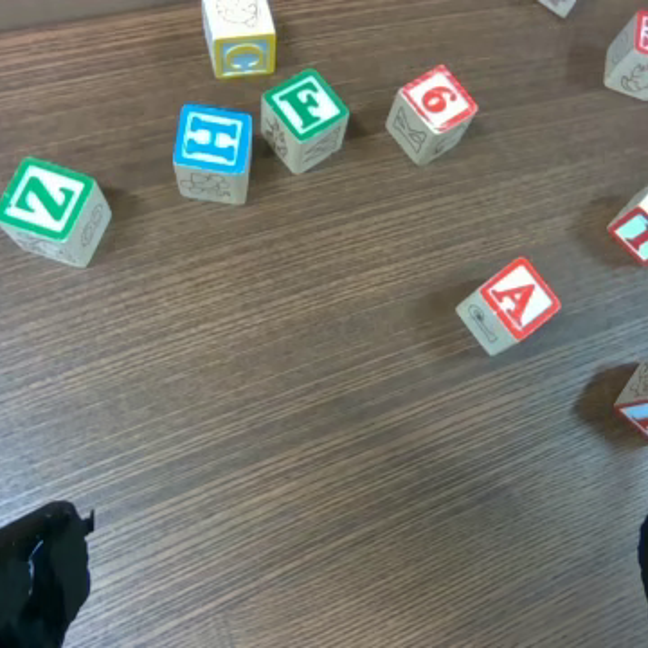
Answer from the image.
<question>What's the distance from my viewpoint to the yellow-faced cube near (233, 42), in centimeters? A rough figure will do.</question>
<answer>approximately 27 cm</answer>
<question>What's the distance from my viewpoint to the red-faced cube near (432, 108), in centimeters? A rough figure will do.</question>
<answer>approximately 27 cm</answer>
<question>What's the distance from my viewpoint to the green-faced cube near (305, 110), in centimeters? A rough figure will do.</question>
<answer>approximately 26 cm</answer>
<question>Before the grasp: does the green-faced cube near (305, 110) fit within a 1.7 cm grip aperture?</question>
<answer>no</answer>
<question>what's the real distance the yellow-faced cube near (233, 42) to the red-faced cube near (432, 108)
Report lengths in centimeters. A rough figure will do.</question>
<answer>approximately 10 cm</answer>
